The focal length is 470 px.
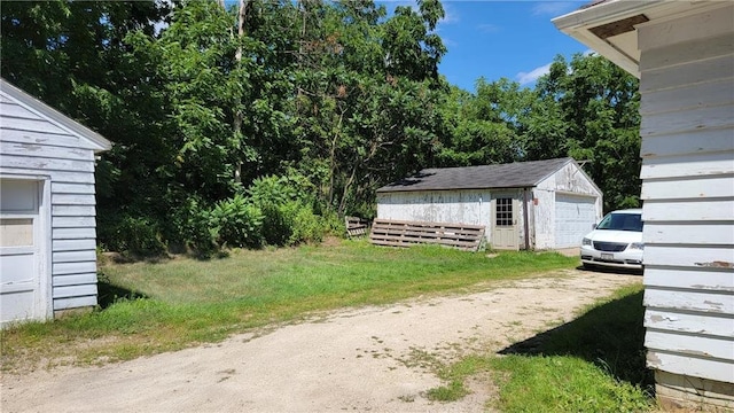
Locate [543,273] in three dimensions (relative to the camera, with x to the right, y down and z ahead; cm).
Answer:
(440, 168, 1180)

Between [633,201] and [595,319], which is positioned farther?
[633,201]

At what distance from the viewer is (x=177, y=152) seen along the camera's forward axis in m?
15.5

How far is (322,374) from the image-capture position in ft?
14.7

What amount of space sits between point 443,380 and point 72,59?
13291mm

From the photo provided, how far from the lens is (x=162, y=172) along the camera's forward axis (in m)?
15.6

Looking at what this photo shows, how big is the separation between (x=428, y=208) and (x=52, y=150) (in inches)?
582

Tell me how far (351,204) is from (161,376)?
65.1 feet

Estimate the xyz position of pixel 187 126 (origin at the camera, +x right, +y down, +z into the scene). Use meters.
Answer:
(-5.86, -2.60, 15.41)

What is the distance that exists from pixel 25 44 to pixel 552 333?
43.3 ft

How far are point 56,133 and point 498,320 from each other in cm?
691

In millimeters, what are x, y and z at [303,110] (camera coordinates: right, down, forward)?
(-3047, -4584, 22594)

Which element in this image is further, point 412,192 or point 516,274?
point 412,192

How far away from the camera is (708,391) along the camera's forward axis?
132 inches

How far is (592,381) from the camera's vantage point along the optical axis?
3.82 m

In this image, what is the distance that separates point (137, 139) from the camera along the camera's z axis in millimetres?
14742

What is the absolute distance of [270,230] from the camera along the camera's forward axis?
55.4ft

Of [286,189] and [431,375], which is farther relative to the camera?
[286,189]

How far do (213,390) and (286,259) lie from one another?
9.77 metres

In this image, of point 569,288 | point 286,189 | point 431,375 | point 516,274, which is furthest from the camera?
point 286,189

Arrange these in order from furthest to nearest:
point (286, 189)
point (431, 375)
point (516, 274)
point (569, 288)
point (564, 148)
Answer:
1. point (564, 148)
2. point (286, 189)
3. point (516, 274)
4. point (569, 288)
5. point (431, 375)

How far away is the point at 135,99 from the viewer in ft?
45.9

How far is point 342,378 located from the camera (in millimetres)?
4367
